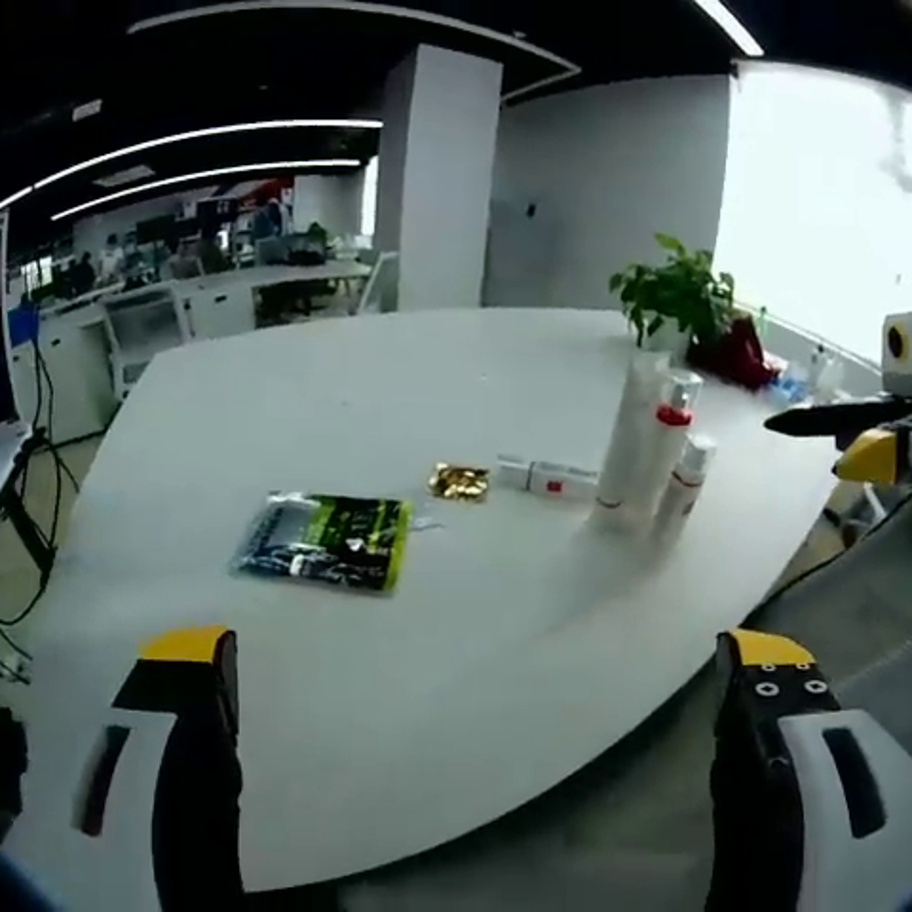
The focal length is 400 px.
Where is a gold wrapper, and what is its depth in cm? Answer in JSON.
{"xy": [455, 483], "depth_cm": 45.4}
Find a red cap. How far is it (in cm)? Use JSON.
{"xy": [669, 417], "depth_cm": 35.8}
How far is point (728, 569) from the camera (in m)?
0.36
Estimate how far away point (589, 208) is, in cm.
263.6
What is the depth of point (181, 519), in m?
0.35
